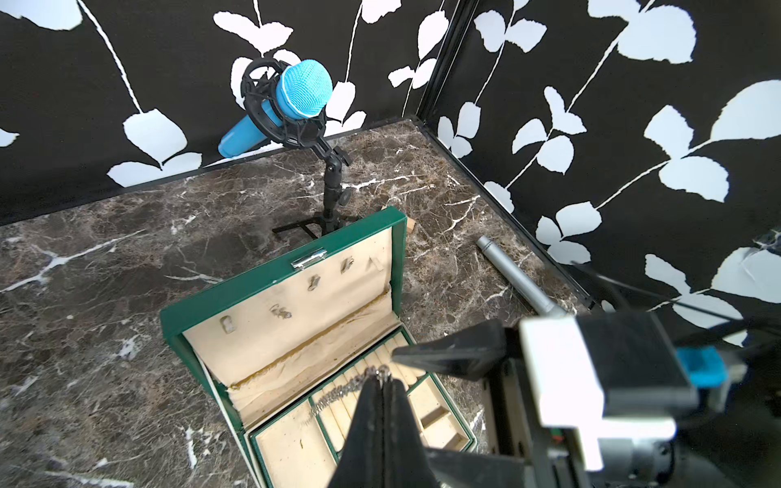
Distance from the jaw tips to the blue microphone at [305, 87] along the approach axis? 23.9cm ahead.
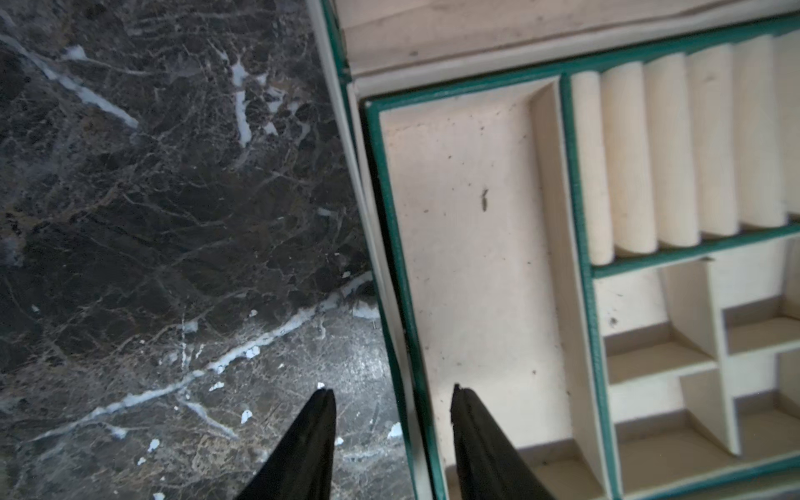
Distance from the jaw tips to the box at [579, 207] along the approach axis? 2.9cm ahead.
